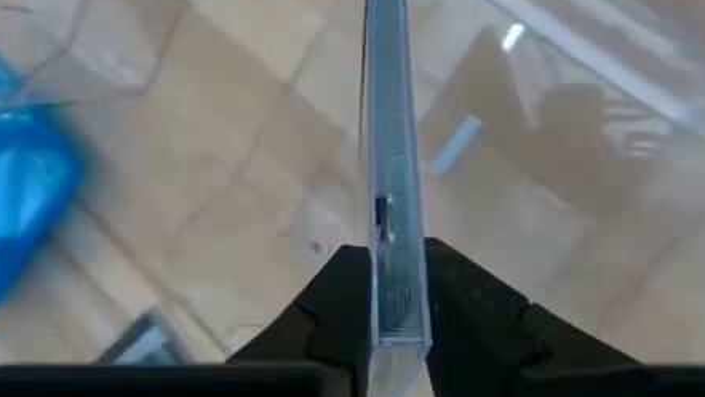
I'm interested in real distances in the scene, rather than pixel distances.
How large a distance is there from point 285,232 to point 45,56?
256mm

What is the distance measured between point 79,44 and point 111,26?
0.037 meters

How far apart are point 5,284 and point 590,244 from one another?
45.7cm

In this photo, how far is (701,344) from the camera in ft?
0.886

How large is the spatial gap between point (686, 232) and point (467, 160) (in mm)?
114

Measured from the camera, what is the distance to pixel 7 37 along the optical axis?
43.1 cm

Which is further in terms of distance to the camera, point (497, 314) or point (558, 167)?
point (558, 167)

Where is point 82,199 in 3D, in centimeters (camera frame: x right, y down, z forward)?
(-22.1, 0.0, 42.3)

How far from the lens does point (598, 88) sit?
0.879ft

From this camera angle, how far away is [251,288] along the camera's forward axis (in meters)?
0.372

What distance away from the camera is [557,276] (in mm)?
290

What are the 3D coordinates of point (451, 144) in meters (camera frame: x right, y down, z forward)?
(0.056, -0.031, 0.299)

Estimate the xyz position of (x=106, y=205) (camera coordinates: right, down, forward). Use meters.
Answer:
(-0.197, 0.006, 0.414)

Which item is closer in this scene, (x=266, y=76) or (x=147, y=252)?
(x=266, y=76)

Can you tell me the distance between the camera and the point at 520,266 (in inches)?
11.64

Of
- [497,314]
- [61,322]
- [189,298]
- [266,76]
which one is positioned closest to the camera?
[497,314]

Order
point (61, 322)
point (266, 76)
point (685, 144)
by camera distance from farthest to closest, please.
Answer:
point (61, 322)
point (266, 76)
point (685, 144)

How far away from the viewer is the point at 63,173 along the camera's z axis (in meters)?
0.379

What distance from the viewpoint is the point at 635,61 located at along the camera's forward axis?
25.9 cm

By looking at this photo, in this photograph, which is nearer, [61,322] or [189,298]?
[189,298]

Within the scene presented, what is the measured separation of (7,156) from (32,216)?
51 mm

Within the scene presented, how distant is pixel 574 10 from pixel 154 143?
0.294m

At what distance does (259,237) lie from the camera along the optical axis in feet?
1.190
